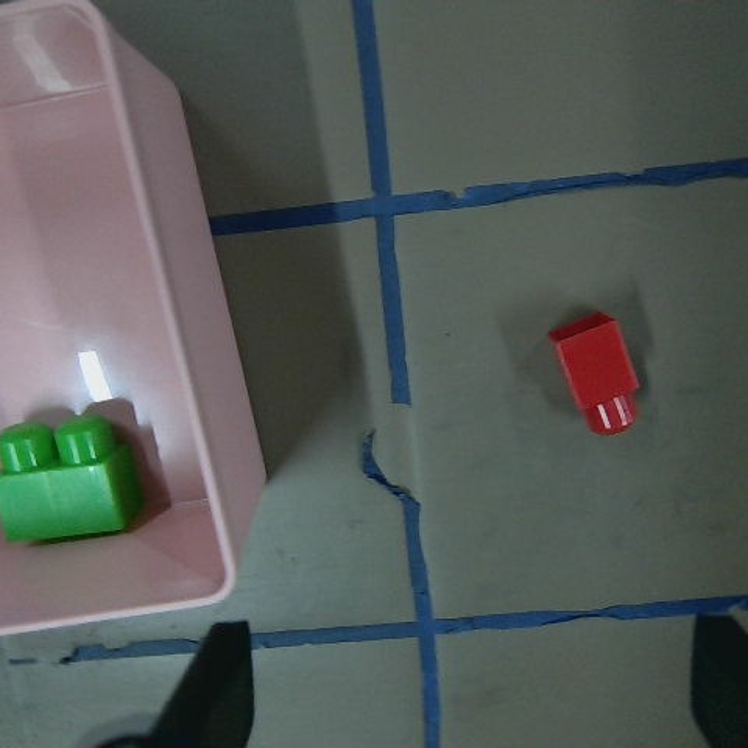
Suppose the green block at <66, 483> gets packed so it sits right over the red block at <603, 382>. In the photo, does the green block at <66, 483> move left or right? right
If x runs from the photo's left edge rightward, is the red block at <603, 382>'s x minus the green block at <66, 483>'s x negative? no
